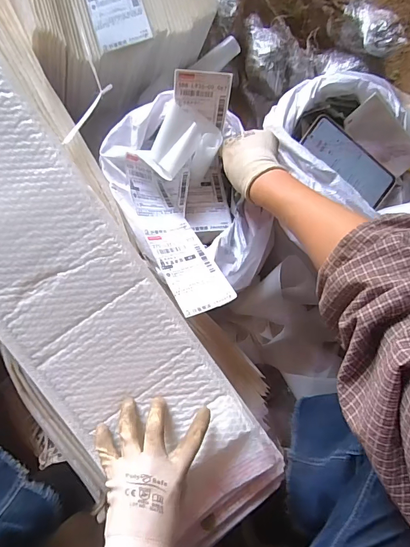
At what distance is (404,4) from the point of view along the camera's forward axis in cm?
75.6

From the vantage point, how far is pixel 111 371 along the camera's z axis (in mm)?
440

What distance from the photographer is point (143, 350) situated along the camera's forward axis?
443mm

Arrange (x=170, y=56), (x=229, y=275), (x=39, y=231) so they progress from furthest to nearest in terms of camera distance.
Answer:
(x=170, y=56) → (x=229, y=275) → (x=39, y=231)

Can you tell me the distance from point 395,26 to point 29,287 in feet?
2.223

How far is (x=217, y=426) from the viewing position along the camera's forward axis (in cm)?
44.2

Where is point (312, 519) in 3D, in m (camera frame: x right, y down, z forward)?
(0.147, 0.338, 0.516)

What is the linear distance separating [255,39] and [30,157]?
44.8cm

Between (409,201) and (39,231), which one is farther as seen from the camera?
(409,201)

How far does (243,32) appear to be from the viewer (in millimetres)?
641

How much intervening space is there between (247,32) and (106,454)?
0.678 meters

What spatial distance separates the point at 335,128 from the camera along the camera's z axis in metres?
0.555

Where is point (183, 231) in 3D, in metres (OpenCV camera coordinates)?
(-0.030, -0.059, 0.530)

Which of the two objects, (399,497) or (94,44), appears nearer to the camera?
(399,497)

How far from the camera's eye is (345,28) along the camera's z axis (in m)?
0.677

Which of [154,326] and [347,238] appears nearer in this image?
[347,238]

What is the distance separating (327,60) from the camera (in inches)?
27.26

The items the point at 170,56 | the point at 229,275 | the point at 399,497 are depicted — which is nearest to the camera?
the point at 399,497

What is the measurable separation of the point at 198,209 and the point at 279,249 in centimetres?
14.7

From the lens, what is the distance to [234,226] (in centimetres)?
55.9

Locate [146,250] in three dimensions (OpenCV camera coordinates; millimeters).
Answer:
(-78, -31, 501)

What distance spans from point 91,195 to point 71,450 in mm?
338

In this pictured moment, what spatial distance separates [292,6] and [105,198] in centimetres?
53.6
